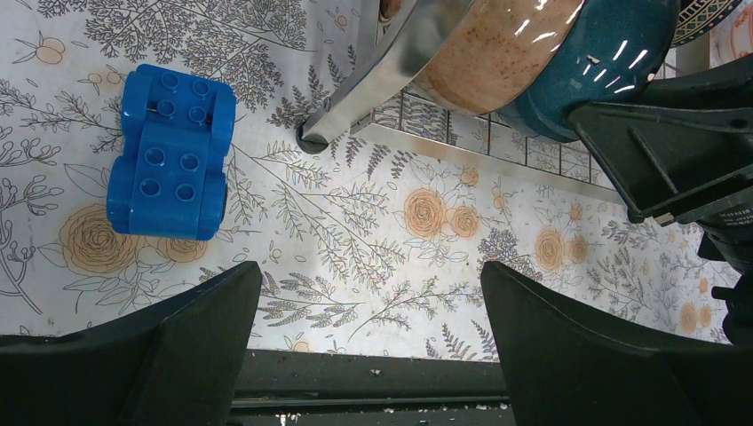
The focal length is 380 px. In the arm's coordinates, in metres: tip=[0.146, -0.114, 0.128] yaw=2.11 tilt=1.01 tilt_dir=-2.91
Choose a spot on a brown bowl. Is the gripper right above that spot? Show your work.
Brown bowl: at (490, 61)
Spot straight below the gripper: (295, 254)
Error right in the image ≈ 0.060 m
Error up in the image ≈ 0.095 m
Image right, in the arm's axes = (cos(yaw), sin(yaw)) = (cos(2.11), sin(2.11)) = (-0.513, 0.858)
Image up, in the arm's axes = (-sin(yaw), cos(yaw)) = (-0.858, -0.513)
Move = error right * image right + error up * image up = 0.060 * (-0.513, 0.858) + 0.095 * (-0.858, -0.513) = (-0.112, 0.003) m
Target = tip + move = (0.146, -0.114) + (-0.112, 0.003) = (0.034, -0.111) m
Length of the move = sqrt((-0.112)^2 + 0.003^2) = 0.112 m
Lined up (within 0.02 m)? 0.112 >= 0.02, so no
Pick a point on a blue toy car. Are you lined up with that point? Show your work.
Blue toy car: at (165, 188)
Spot straight below the gripper: (295, 254)
Error right in the image ≈ -0.078 m
Error up in the image ≈ 0.036 m
Image right, in the arm's axes = (cos(yaw), sin(yaw)) = (cos(2.11), sin(2.11)) = (-0.513, 0.858)
Image up, in the arm's axes = (-sin(yaw), cos(yaw)) = (-0.858, -0.513)
Move = error right * image right + error up * image up = -0.078 * (-0.513, 0.858) + 0.036 * (-0.858, -0.513) = (0.009, -0.085) m
Target = tip + move = (0.146, -0.114) + (0.009, -0.085) = (0.155, -0.199) m
Length of the move = sqrt(0.009^2 + (-0.085)^2) = 0.085 m
Lined up (within 0.02 m)? 0.085 >= 0.02, so no
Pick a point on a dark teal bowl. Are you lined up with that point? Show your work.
Dark teal bowl: at (607, 59)
Spot straight below the gripper: (295, 254)
Error right in the image ≈ 0.129 m
Error up in the image ≈ 0.106 m
Image right, in the arm's axes = (cos(yaw), sin(yaw)) = (cos(2.11), sin(2.11)) = (-0.513, 0.858)
Image up, in the arm's axes = (-sin(yaw), cos(yaw)) = (-0.858, -0.513)
Move = error right * image right + error up * image up = 0.129 * (-0.513, 0.858) + 0.106 * (-0.858, -0.513) = (-0.157, 0.056) m
Target = tip + move = (0.146, -0.114) + (-0.157, 0.056) = (-0.011, -0.058) m
Length of the move = sqrt((-0.157)^2 + 0.056^2) = 0.167 m
Lined up (within 0.02 m)? 0.167 >= 0.02, so no
